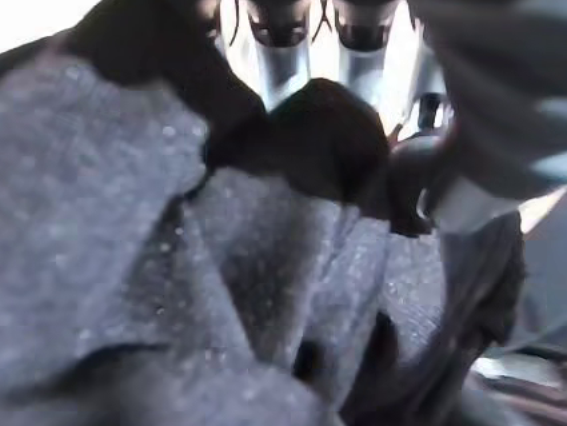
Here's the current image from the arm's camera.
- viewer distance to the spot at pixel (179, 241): 0.066 m.
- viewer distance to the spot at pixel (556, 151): 0.061 m.
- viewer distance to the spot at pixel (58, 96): 0.065 m.
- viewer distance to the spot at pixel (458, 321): 0.112 m.
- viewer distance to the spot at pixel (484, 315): 0.121 m.
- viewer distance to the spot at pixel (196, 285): 0.064 m.
